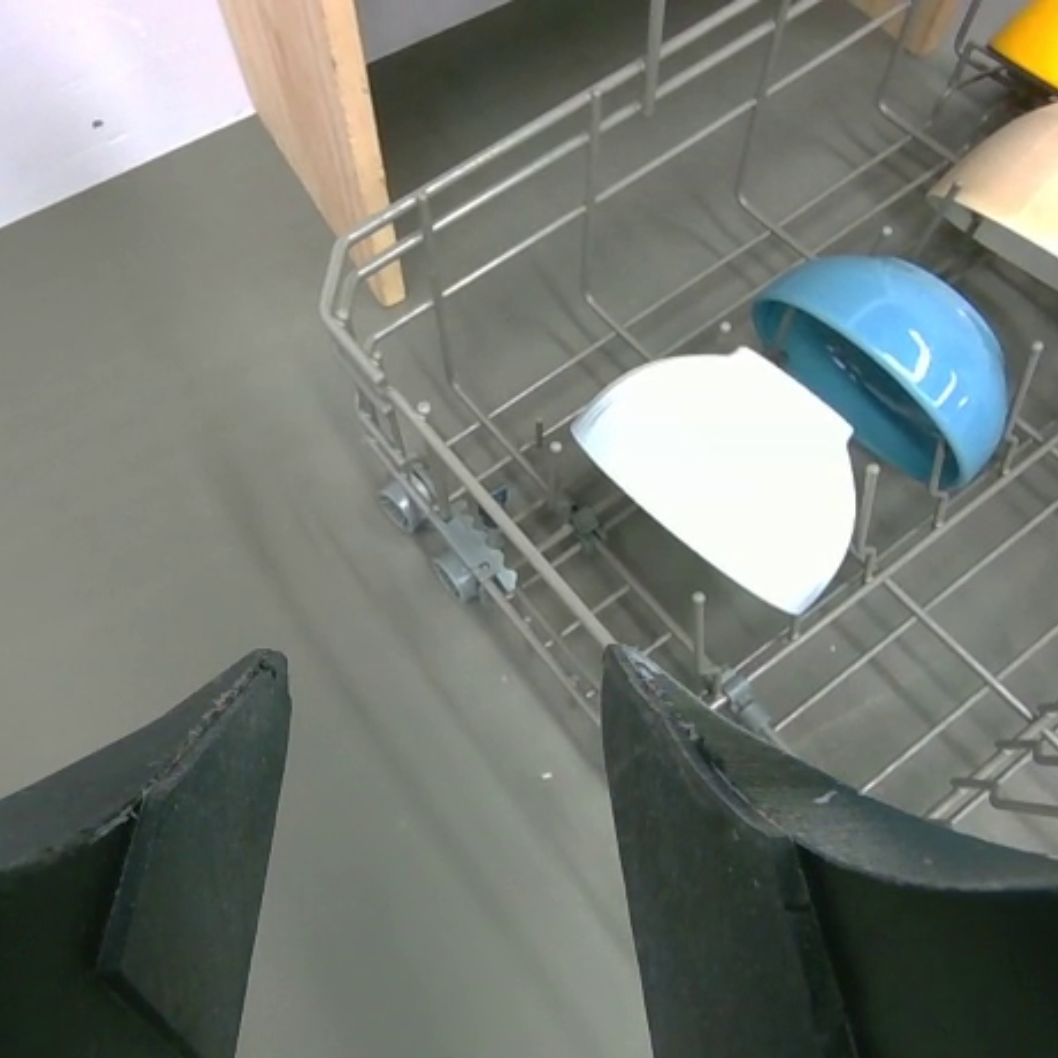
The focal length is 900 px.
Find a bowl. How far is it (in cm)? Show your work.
Pixel: (875, 334)
Edges: (802, 264), (994, 450)
Size in the image = √((994 - 802)² + (450 - 264)²) = 267 px
Real size ≈ 10.5 cm
Distance from the camera = focal length · real size / size in the image = 900 · 10.5 / 267 = 35.4 cm
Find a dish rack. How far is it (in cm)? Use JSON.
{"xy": [967, 677], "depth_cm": 40.8}
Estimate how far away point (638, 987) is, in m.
0.37
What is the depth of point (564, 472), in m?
0.47
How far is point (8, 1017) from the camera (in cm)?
6.1
